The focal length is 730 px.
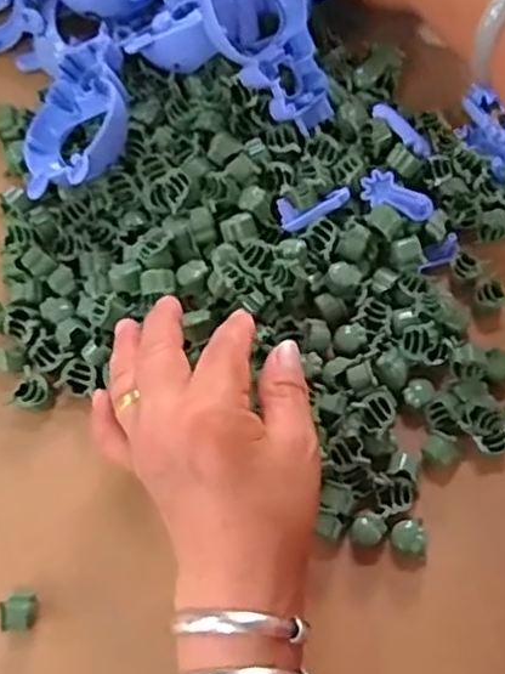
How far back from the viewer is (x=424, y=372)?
0.372 m

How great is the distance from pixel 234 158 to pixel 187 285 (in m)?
0.077

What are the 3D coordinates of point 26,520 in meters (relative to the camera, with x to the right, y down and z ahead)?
(-0.111, 0.093, 0.366)

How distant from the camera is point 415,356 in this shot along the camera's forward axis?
36.7 centimetres

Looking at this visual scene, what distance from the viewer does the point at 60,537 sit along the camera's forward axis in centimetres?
36.2

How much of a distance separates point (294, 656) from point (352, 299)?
0.615ft

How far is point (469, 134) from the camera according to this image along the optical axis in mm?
437

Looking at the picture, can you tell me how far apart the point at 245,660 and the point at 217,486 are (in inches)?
2.72

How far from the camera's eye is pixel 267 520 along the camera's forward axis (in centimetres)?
26.8

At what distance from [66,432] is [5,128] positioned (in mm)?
182

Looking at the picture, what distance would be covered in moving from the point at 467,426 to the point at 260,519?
0.133m

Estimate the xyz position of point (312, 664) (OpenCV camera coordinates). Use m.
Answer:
(0.027, 0.151, 0.316)

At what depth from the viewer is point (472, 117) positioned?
1.422 ft

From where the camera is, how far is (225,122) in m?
0.421

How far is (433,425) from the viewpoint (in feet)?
1.179

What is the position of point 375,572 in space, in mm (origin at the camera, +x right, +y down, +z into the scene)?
(60, 115, 335)

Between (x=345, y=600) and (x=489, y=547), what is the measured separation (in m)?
0.077

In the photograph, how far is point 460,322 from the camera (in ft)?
1.244
